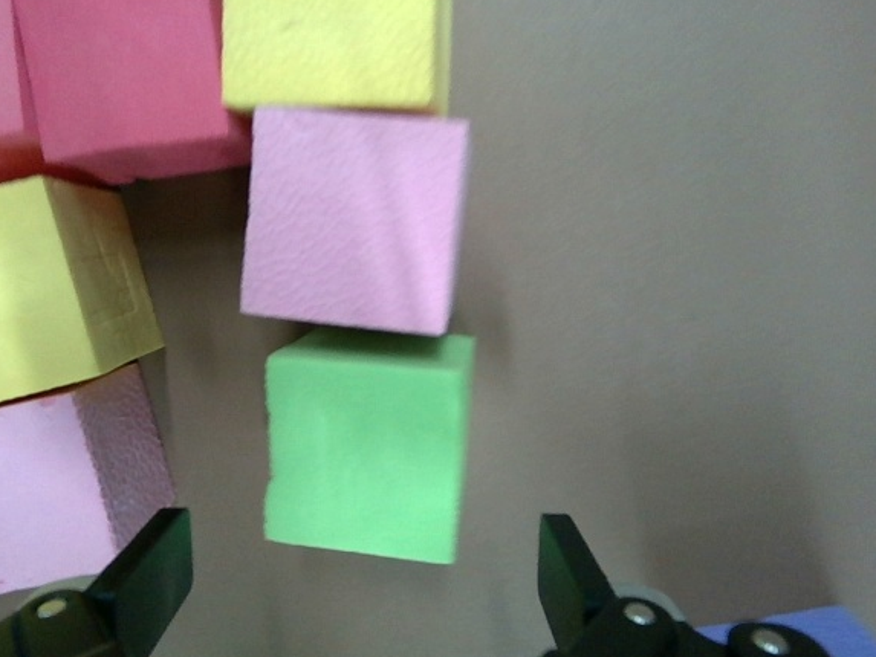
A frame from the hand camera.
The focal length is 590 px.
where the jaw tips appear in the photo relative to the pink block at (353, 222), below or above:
Below.
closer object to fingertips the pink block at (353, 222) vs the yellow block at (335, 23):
The pink block.
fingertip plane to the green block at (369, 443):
0.7 centimeters.
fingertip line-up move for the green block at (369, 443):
0.1 centimeters right / 2.7 centimeters up.
